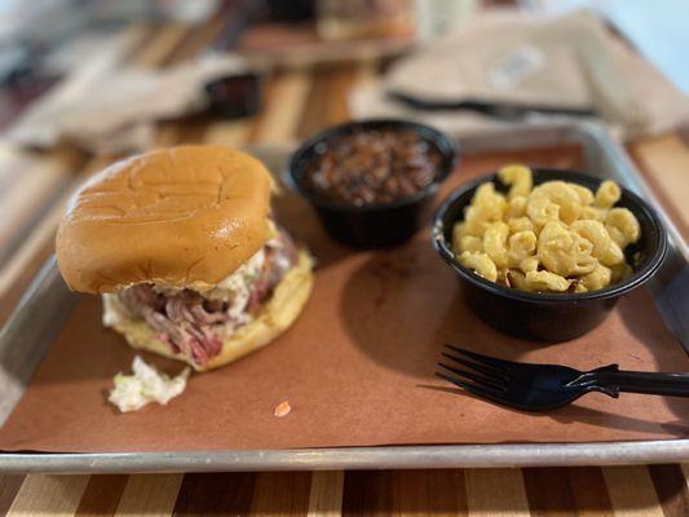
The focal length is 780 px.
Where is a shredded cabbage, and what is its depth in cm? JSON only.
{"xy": [145, 387], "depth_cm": 36.8}
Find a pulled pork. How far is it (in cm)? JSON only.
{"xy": [212, 306], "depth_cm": 37.8}
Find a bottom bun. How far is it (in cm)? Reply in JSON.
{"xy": [238, 339], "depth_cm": 38.0}
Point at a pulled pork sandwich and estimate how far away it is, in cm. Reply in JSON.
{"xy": [185, 255], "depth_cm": 34.7}
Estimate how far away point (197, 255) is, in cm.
34.8
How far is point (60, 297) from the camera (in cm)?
41.6
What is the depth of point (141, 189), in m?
0.371
